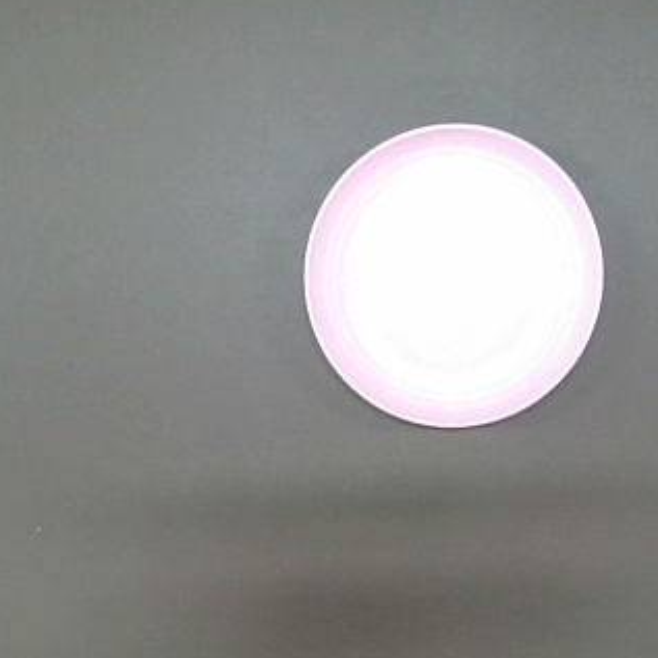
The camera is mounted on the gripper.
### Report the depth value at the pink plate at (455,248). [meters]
0.544 meters

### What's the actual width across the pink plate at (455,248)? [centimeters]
19.7 centimeters

